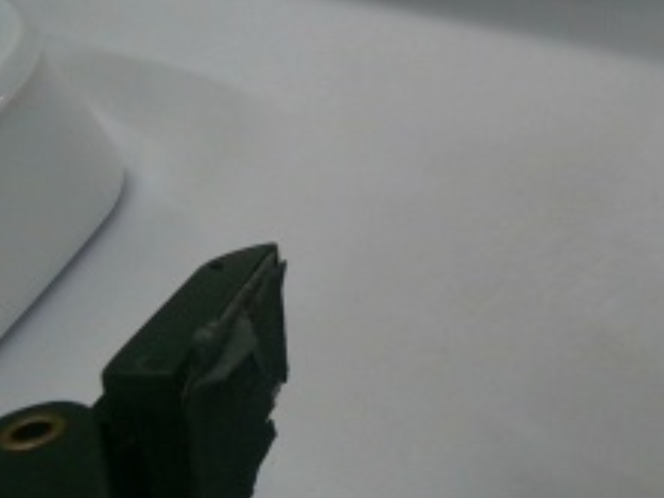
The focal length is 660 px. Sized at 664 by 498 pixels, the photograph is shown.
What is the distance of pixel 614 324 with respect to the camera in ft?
0.52

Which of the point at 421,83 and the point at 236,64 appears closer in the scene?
the point at 421,83

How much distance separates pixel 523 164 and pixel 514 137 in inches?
0.45

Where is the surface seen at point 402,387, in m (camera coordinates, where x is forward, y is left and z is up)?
(0.166, -0.018, -0.035)

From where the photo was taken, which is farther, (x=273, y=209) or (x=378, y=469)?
(x=273, y=209)

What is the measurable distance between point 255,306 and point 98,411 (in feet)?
0.08

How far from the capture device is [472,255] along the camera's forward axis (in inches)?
7.12

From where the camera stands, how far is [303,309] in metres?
0.19

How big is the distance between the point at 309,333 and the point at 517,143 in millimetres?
86

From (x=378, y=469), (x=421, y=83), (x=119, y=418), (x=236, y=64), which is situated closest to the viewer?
(x=119, y=418)

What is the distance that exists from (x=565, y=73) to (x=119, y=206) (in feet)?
0.51

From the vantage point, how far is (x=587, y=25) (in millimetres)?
217

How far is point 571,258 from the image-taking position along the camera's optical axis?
17.1 centimetres

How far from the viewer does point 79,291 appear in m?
0.21

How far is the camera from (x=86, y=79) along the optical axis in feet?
0.91

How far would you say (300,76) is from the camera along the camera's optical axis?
0.24 meters

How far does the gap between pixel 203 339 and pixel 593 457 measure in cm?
10.5

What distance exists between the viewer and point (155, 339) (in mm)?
77

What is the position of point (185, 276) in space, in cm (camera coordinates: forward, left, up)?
(20.7, 4.3, -0.8)

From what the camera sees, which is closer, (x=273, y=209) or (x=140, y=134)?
(x=273, y=209)

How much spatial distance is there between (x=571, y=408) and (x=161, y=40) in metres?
0.22

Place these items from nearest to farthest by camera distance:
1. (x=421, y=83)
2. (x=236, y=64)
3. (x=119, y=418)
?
(x=119, y=418) < (x=421, y=83) < (x=236, y=64)

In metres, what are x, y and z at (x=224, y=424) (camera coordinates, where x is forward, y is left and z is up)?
(0.078, 0.012, -0.020)
